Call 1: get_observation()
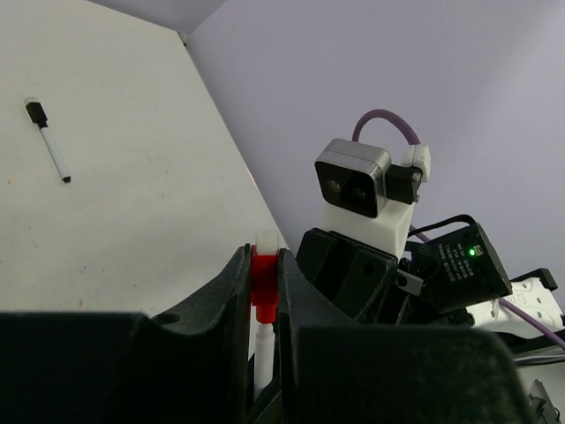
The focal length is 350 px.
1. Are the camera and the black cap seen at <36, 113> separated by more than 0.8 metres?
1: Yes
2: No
2: No
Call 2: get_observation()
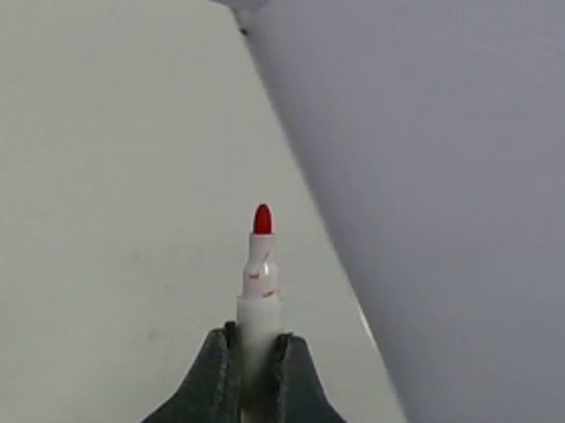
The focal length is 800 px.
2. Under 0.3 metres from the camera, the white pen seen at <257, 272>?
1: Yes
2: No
1: Yes
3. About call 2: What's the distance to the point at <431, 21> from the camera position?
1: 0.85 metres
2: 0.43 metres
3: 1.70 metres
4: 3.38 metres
1: 0.85 metres
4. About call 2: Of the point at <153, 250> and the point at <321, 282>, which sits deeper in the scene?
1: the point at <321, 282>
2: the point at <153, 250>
1: the point at <321, 282>
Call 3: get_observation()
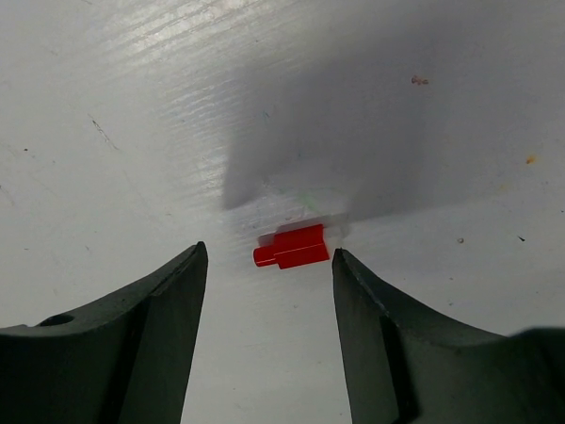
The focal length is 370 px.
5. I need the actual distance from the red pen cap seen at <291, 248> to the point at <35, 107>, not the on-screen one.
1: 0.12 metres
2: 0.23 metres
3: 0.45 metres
1: 0.12 metres
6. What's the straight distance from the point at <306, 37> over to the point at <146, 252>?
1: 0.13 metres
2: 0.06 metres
1: 0.13 metres
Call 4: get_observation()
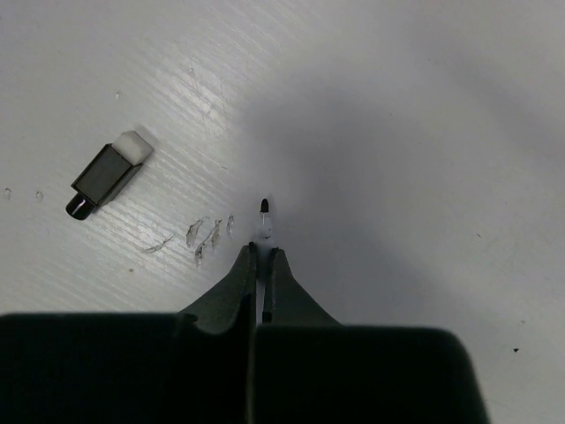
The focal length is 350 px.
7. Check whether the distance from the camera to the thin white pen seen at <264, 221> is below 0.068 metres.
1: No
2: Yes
1: No
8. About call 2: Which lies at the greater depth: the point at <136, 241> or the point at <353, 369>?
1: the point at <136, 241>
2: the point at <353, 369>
2: the point at <353, 369>
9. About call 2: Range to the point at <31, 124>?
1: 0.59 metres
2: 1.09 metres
1: 0.59 metres
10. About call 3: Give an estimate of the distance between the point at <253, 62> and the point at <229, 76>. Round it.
0.01 metres
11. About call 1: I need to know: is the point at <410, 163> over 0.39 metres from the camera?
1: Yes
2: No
2: No
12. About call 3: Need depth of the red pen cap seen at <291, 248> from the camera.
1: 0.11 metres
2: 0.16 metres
2: 0.16 metres
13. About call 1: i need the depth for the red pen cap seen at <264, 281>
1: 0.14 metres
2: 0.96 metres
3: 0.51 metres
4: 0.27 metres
1: 0.14 metres
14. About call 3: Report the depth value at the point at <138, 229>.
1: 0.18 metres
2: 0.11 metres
1: 0.18 metres
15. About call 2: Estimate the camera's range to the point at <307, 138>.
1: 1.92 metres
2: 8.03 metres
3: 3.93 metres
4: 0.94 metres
4: 0.94 metres
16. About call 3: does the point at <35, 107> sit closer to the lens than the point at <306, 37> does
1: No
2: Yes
1: No
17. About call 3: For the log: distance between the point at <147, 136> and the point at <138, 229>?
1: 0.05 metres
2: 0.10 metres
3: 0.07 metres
1: 0.05 metres
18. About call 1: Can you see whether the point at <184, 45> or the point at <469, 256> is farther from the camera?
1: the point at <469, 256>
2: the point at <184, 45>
2: the point at <184, 45>
